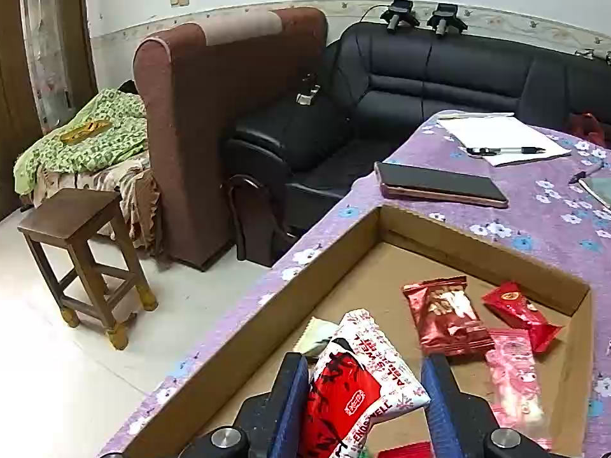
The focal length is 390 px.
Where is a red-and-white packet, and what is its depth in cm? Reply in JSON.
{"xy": [359, 383], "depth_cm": 10.6}
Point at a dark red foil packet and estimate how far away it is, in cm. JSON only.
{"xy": [448, 322], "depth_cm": 26.6}
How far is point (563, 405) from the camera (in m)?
0.23
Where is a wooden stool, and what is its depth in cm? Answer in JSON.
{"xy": [69, 216], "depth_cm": 96.3}
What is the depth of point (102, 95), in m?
1.95
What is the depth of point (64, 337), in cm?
117.0
